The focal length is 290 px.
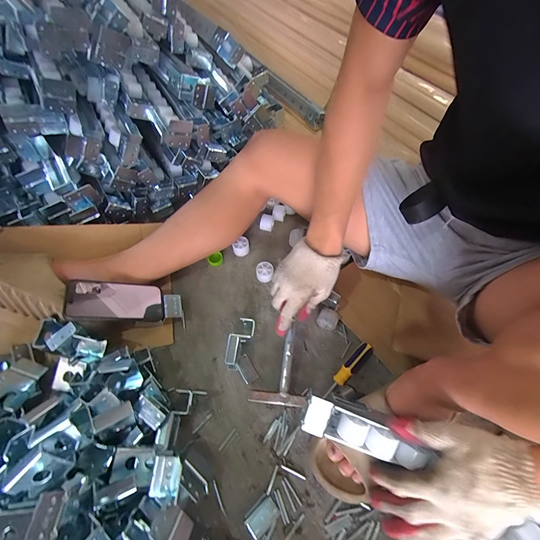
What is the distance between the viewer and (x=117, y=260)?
1.715 ft

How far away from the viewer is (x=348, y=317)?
1.802 feet

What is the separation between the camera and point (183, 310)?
54.4cm

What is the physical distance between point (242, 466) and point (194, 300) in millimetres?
287

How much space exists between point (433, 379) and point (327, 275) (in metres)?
0.195

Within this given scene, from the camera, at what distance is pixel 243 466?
0.429 meters

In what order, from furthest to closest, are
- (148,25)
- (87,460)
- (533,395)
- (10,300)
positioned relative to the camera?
(148,25) > (10,300) > (87,460) > (533,395)

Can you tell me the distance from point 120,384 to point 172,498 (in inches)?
6.78

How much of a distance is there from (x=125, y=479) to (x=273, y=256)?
42.8 cm

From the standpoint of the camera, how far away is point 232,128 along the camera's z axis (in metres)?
0.632

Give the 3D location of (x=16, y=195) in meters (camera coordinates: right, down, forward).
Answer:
(-0.503, -0.147, 0.565)

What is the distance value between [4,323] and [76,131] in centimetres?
37.7

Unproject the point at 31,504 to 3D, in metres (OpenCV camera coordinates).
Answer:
(-0.262, 0.257, 0.311)

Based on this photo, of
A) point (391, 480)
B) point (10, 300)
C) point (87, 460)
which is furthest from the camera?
point (10, 300)

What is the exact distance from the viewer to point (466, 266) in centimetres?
38.9

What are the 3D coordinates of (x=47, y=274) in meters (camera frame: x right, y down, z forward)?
(-0.361, 0.006, 0.463)

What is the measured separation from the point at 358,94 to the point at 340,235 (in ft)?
0.608

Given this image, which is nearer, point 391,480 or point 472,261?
point 391,480

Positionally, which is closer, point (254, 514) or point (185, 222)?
point (254, 514)

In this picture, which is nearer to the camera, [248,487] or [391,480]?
[391,480]

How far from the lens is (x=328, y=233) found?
0.440m

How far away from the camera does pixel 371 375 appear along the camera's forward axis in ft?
1.644

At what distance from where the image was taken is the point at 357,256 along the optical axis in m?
0.565
